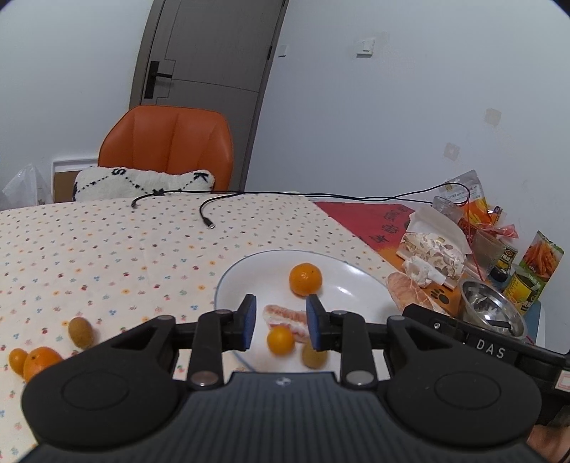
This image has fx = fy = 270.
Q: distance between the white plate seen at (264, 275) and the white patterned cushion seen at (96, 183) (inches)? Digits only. 26.5
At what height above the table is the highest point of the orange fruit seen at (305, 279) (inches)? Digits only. 1.6
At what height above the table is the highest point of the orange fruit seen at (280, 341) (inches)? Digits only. 1.5
